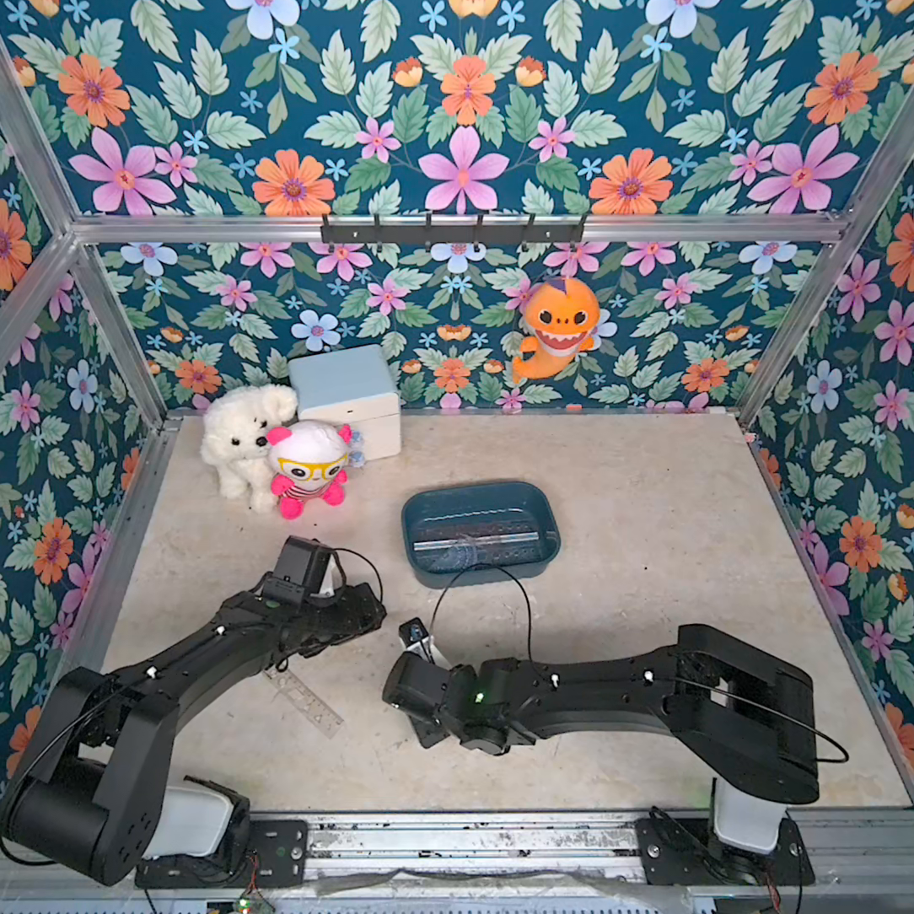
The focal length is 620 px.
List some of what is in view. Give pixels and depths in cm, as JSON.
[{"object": "clear protractor", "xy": [467, 558], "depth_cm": 100.7}, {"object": "teal plastic storage box", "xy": [459, 534], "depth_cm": 104.1}, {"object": "white fluffy plush dog", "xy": [239, 423], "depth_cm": 95.0}, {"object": "white blue storage box", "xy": [355, 389], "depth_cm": 104.5}, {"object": "orange shark plush toy", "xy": [561, 314], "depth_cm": 98.3}, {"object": "pink white plush doll", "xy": [312, 456], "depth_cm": 95.7}]
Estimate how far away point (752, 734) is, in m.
0.456
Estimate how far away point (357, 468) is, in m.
1.133
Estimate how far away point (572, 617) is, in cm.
95.1
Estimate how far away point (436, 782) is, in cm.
81.0
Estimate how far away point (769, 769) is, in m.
0.445
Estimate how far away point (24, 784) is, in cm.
43.9
